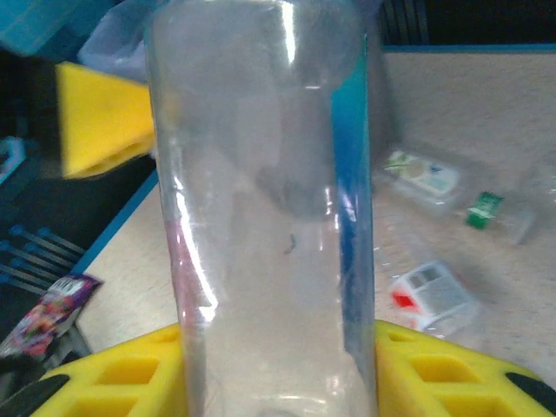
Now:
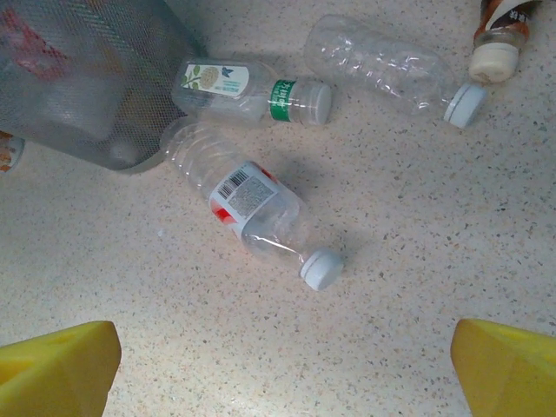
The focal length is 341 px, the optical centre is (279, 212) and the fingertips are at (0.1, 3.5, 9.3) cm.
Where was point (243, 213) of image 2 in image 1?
[431, 310]
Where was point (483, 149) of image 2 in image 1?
out of view
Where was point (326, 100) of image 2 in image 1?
[529, 225]
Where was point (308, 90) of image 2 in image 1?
[516, 212]
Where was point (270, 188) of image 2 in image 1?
[463, 296]
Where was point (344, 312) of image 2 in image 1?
out of view
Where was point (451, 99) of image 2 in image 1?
out of view
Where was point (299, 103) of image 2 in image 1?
[503, 221]
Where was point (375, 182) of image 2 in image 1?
out of view
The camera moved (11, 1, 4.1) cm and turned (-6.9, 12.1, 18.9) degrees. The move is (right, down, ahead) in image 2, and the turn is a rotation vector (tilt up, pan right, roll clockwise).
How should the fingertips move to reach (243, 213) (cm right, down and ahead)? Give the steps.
Same point in image 1: (431, 310)
Lens distortion: small
Without the rotation = (431, 310) rotated by (6.9, -12.1, -18.9) degrees = (365, 224)
Shift in x = 365 - 243 = 122 px
Pixels from centre = 365 - 279 = 86 px
Depth = (focal length * move right - pixels from centre * move ahead) / shift = (341 * 11 - 86 * 4.1) / 122 = (3751 - 352.6) / 122 = 3398.4 / 122 = 27.9 cm
Right of the camera = (x - centre x) * depth / focal length = (243 - 279) * 27.9 / 341 = -2.9 cm
Down from the camera = (y - centre y) * depth / focal length = (213 - 212) * 27.9 / 341 = 0.1 cm
From the fingertips = (right, down, depth) - fingertips = (-2.9, 0.1, 27.9) - (0.1, 3.5, 9.3) = (-3.0, -3.4, 18.6) cm
Is that point where the fingertips would close? no
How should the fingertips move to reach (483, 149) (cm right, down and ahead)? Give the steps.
Same point in image 1: out of view, so can't triangulate
Estimated depth ~ 26.9 cm
Right of the camera ~ 16.3 cm
Down from the camera ~ -5.0 cm
From the fingertips = (right, down, depth) - fingertips = (16.3, -5.0, 26.9) - (0.1, 3.5, 9.3) = (16.2, -8.5, 17.6) cm
Is that point where the fingertips would close? no
